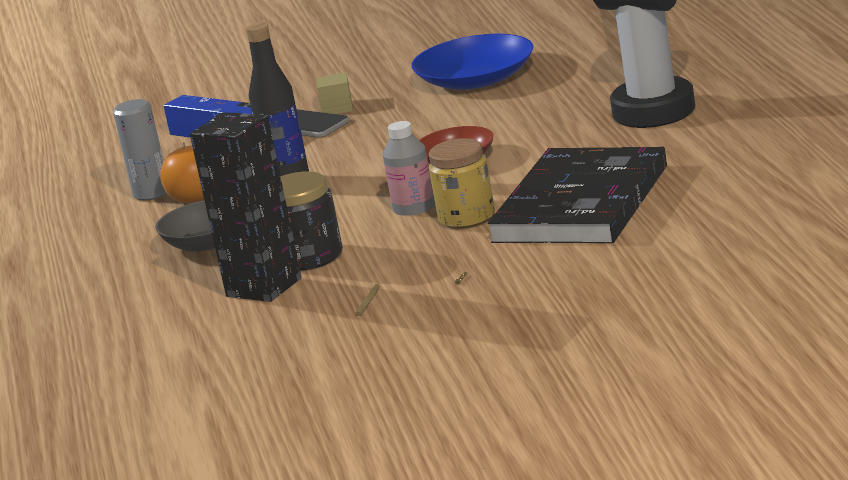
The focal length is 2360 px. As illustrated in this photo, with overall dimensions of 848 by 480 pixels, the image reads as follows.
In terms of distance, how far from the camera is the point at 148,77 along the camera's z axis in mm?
3787

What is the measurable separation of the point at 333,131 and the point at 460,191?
47.6cm

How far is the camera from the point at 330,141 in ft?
11.093

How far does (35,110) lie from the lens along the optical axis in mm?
3732

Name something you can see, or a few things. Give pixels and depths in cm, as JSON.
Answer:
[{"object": "jar", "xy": [461, 183], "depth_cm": 298.0}, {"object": "bottle", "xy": [407, 171], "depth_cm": 305.6}]

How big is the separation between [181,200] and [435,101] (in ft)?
1.458

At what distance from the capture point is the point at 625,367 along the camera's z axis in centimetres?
258.5

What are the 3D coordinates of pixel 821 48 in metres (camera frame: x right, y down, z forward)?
(0.570, -0.274, 3.389)

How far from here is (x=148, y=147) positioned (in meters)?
3.259

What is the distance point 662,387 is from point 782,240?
371 millimetres

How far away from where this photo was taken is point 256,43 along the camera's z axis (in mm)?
3160

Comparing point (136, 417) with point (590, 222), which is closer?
point (136, 417)

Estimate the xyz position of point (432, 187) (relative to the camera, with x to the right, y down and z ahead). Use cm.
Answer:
(1.1, -6.7, 301.8)

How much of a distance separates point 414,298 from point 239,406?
29.4cm

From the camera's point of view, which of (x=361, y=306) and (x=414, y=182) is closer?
(x=361, y=306)

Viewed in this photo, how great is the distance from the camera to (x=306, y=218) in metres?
2.943

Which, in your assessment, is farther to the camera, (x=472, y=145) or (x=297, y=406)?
(x=472, y=145)

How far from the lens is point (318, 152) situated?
3349 mm
